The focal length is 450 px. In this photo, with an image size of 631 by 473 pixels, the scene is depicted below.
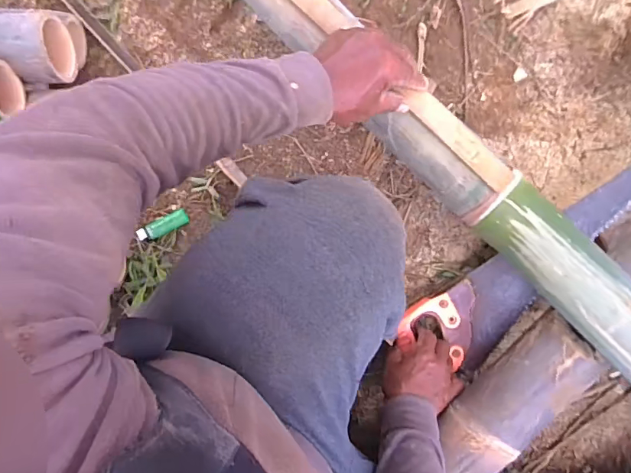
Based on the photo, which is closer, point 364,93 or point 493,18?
point 364,93

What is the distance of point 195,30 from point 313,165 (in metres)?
0.284

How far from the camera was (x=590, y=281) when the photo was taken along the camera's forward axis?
19.23 inches

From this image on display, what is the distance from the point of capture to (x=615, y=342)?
1.635ft

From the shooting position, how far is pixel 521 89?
0.715m

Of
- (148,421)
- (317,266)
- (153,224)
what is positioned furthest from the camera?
(153,224)

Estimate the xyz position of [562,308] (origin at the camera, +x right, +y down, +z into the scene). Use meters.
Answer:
(0.287, 0.085, 0.533)

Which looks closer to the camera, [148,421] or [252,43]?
[148,421]

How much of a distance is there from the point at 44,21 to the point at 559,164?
73.5cm

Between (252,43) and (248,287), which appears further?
(252,43)

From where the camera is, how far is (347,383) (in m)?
0.370

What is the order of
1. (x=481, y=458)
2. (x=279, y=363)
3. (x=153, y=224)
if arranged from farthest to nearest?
(x=153, y=224) > (x=481, y=458) > (x=279, y=363)

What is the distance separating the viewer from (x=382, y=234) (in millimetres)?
299

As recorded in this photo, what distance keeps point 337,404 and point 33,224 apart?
11.27 inches

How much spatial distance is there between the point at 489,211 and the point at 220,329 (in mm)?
343

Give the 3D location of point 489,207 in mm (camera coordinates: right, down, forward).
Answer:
(194, -31, 517)

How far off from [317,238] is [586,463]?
66.5 centimetres

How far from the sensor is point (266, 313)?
29.9 cm

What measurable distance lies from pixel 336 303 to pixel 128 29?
655 mm

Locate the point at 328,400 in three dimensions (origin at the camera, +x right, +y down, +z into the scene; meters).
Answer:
(0.010, 0.138, 0.372)

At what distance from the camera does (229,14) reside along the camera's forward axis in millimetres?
731

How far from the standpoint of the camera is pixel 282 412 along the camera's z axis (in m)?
0.365

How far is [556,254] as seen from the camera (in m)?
0.498
